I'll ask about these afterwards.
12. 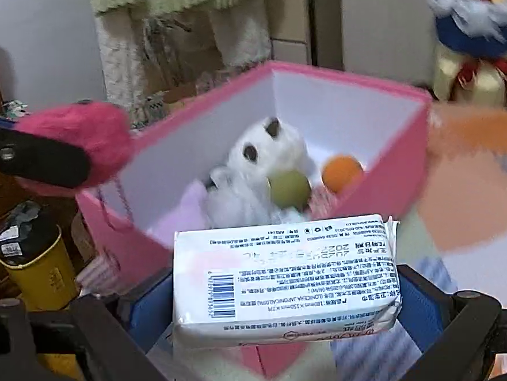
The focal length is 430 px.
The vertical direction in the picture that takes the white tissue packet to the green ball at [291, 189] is up.
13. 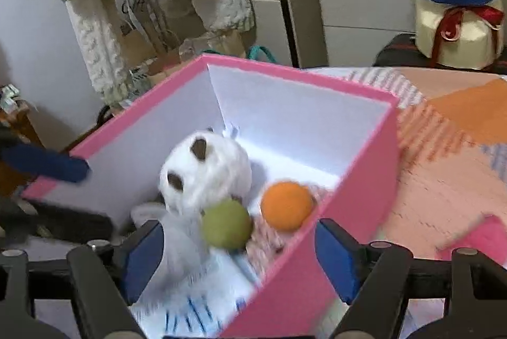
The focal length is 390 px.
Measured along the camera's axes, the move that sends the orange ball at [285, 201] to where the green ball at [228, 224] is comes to 1.7 inches left, 0.8 inches down and 0.3 inches forward.
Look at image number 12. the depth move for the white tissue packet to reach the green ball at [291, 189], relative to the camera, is farther
